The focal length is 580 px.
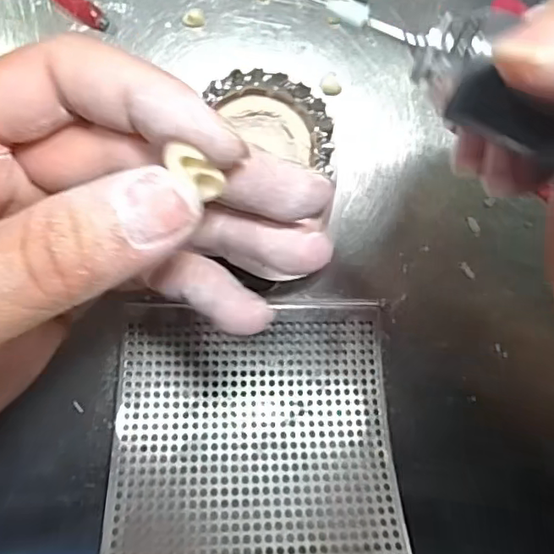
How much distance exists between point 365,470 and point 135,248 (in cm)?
13.9

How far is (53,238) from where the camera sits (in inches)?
4.38

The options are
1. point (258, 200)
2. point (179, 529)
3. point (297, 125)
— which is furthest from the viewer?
point (179, 529)

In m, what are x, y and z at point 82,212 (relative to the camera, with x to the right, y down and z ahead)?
(-0.039, -0.013, 0.114)

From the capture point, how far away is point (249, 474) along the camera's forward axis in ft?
0.714

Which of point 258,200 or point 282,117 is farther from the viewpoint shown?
point 282,117

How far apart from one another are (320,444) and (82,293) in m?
0.131

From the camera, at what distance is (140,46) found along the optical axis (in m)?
0.223

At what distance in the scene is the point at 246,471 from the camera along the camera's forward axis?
0.715 ft

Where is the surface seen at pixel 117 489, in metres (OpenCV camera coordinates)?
(-0.054, 0.069, 0.210)

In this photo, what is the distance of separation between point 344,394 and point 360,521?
0.040m

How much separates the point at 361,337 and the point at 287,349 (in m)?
0.029

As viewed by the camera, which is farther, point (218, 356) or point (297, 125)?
point (218, 356)

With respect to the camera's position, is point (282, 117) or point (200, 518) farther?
point (200, 518)

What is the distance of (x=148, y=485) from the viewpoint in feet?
0.696

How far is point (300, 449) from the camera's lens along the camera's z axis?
22.3 cm

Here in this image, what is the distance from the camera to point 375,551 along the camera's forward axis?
209 mm

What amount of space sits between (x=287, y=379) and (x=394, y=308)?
52 millimetres

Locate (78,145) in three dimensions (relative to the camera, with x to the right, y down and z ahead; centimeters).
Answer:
(-4.9, -3.2, 13.6)

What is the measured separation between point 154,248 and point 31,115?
42 millimetres

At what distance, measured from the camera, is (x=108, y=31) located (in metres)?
0.221

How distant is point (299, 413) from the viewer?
0.227 meters

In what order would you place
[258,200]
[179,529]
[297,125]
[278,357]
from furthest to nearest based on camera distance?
[278,357], [179,529], [297,125], [258,200]
